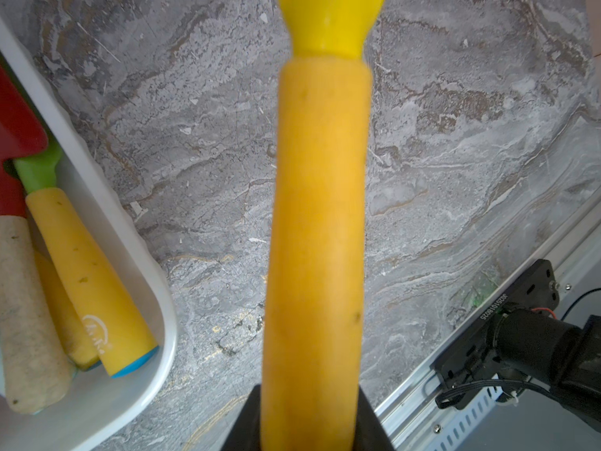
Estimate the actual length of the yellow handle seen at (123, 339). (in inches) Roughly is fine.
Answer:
4 inches
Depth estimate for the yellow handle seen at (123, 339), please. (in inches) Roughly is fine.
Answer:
5 inches
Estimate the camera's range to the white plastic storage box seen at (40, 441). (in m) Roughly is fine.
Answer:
0.13 metres
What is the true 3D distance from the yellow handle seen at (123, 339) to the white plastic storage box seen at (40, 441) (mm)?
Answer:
64 millimetres
